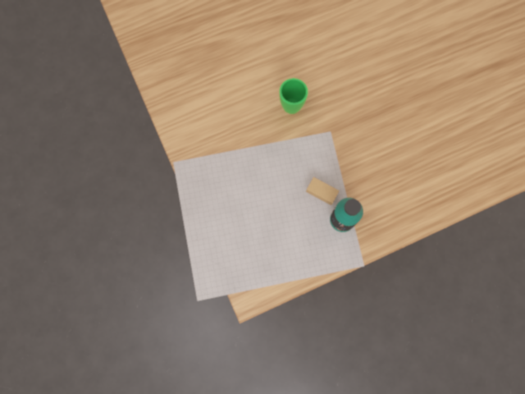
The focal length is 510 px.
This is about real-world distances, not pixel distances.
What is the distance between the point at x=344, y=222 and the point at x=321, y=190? 109 mm
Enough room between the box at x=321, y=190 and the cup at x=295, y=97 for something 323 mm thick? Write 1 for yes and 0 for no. 0
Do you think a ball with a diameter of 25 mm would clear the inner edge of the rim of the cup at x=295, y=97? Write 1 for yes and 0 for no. 1
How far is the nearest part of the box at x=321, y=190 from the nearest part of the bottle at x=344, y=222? 11 mm
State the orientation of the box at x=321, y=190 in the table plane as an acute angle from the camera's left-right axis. 29°
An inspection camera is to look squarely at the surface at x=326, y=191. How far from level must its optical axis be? 90°
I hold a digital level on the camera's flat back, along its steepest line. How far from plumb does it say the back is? 77°
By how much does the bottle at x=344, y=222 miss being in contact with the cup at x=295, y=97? 219 mm
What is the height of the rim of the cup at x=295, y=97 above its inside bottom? 72 mm
